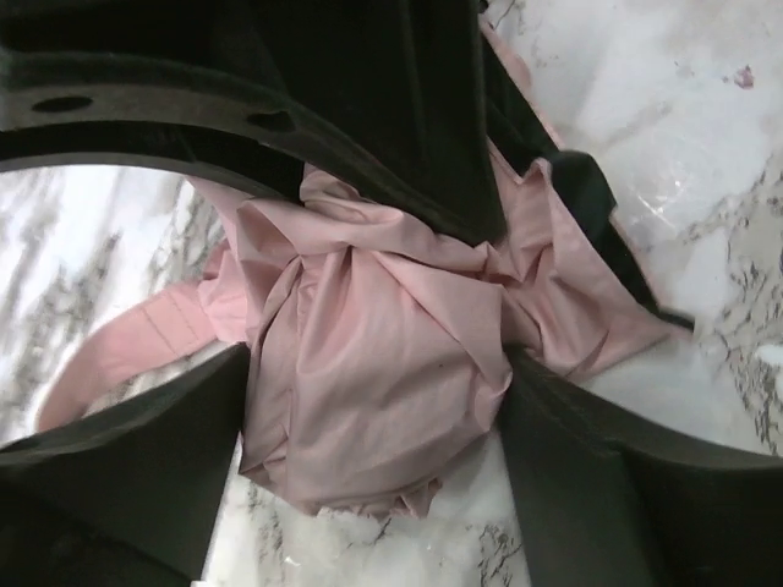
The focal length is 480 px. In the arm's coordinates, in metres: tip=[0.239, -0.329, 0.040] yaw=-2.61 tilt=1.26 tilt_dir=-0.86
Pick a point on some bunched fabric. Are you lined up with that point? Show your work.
Bunched fabric: at (367, 355)
Going straight down, the gripper lands at: (374, 359)
Offset right in the picture ≈ 0.018 m
Offset up in the picture ≈ -0.007 m
Picture right, in the arm's axes = (cos(yaw), sin(yaw)) = (cos(-2.61), sin(-2.61)) = (-0.862, -0.507)
Picture up, in the arm's axes = (-sin(yaw), cos(yaw)) = (0.507, -0.862)
Move = offset right × picture right + offset up × picture up = 0.018 × (-0.862, -0.507) + (-0.007) × (0.507, -0.862) = (-0.019, -0.003) m
Goal = tip + move = (0.239, -0.329) + (-0.019, -0.003) = (0.220, -0.332) m
Length of the move = √((-0.019)² + (-0.003)²) = 0.019 m
Lined up (within 0.02 m)? 0.019 < 0.02, so yes
